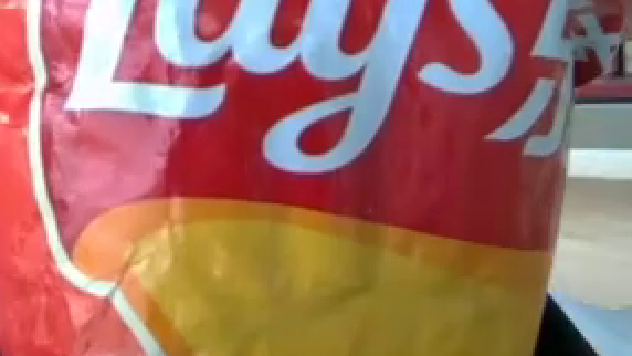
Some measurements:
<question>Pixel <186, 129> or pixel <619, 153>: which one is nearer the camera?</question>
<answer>I'd say pixel <186, 129>.</answer>
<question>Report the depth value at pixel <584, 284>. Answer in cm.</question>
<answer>Somewhere near 55.6 cm.</answer>
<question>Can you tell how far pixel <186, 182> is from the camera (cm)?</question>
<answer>Roughly 6.1 cm.</answer>
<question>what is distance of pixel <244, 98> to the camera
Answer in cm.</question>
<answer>Estimated at 6.0 cm.</answer>
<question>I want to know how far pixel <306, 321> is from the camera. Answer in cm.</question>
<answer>6.5 cm or so.</answer>
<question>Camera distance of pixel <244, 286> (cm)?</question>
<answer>Somewhere near 6.3 cm.</answer>
